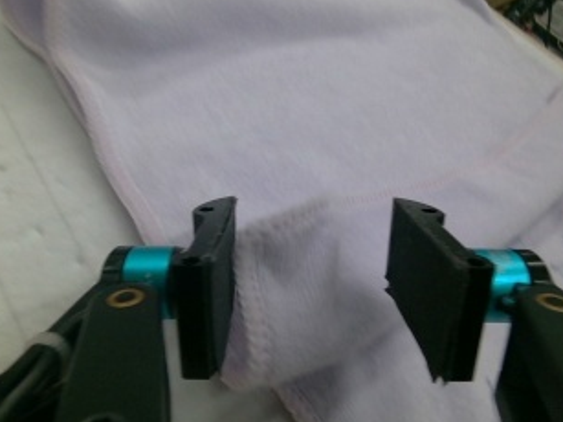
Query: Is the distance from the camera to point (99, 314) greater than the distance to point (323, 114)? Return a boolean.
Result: false
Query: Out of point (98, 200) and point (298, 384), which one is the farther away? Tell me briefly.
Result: Point (98, 200), I'd say.
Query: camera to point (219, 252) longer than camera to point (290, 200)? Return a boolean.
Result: false
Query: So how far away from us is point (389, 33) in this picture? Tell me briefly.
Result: I'd say 11 inches.
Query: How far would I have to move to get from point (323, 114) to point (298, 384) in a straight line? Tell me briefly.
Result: My estimate is 5 inches.
